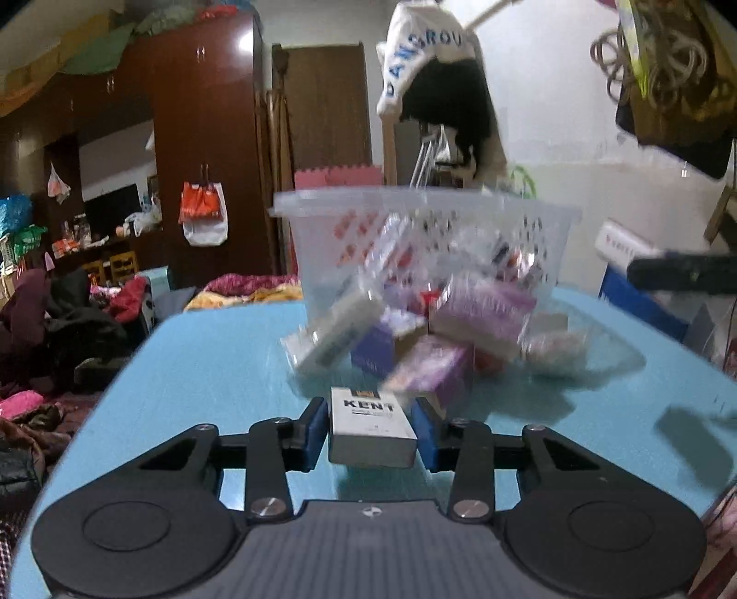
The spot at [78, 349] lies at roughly 667 mm from the camera.
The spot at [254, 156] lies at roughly 2065 mm from the camera.
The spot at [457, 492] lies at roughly 65 mm from the camera.
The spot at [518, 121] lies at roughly 1024 mm from the camera.
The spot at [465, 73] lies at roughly 1118 mm from the camera.
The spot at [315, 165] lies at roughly 2612 mm from the camera.
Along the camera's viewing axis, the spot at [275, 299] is 1152 mm out.
